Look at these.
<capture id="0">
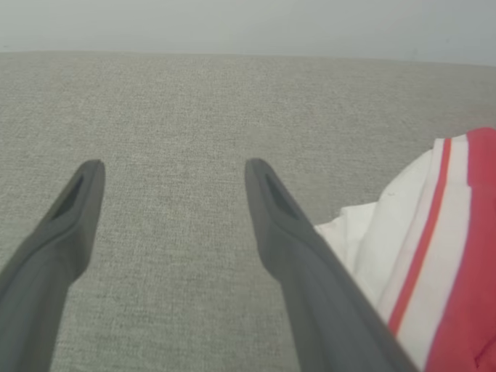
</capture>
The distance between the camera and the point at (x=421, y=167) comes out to 21 centimetres.
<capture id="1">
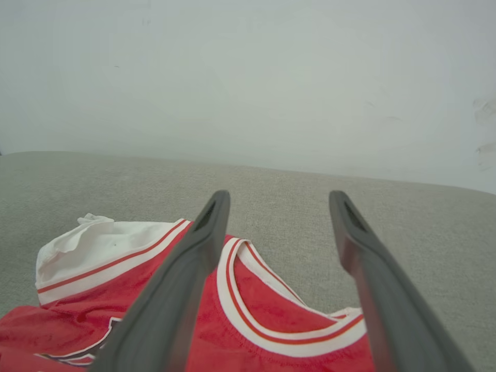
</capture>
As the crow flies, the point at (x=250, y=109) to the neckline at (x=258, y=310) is 47 centimetres.
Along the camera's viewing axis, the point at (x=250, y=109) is 59 centimetres out.
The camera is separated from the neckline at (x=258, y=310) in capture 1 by 22 centimetres.
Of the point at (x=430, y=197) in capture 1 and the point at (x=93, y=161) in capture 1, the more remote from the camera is the point at (x=93, y=161) in capture 1.
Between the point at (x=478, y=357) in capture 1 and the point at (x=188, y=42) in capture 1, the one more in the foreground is the point at (x=478, y=357) in capture 1.
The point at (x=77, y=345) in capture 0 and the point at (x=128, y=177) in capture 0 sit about 10 centimetres from each other.
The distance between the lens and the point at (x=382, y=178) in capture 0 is 23 centimetres.
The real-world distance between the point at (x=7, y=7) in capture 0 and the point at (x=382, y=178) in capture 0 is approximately 57 centimetres.
